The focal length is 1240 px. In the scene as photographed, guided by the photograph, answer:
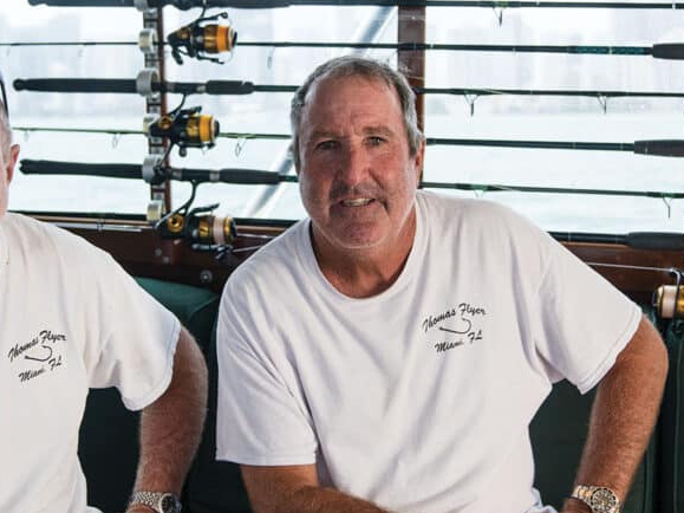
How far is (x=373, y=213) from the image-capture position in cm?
214

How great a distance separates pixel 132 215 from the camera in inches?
136

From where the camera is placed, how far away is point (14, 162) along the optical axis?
217 cm

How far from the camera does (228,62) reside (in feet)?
11.1

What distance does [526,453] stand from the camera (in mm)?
2242

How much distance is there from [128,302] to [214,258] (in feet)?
3.13

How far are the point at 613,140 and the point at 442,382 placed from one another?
3.99 ft

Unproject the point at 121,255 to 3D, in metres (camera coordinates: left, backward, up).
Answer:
(0.60, -3.34, 0.00)

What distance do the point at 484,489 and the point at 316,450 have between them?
0.98 feet

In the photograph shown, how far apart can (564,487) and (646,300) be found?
0.61 metres

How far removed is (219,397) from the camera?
220cm

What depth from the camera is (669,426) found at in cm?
265

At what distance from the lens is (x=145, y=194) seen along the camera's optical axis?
3516 millimetres

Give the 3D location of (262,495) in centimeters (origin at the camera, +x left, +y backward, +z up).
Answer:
(14, -210, -41)

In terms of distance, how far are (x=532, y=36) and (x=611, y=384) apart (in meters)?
1.21

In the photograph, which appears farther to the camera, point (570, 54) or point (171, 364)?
point (570, 54)

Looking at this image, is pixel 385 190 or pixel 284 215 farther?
pixel 284 215

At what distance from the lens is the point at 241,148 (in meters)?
3.39

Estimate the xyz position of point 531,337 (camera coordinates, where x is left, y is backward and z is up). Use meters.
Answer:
(-0.34, -2.24, -0.15)

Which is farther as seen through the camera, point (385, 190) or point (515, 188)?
point (515, 188)

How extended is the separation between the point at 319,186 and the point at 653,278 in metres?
1.14
